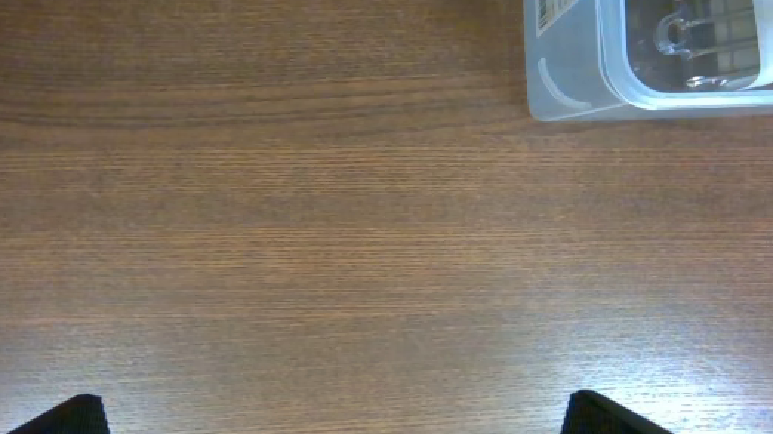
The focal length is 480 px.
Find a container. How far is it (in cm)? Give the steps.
Pixel: (641, 46)
Opposite edges: (526, 51), (758, 51)
Apparent span = 758 - 526 = 232 px
True span ~ 11.9 cm
Distance = focal length * true span / apparent span = 480 * 11.9 / 232 = 24.6 cm
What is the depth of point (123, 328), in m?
0.272
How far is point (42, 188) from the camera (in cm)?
26.5
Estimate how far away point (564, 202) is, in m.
0.275
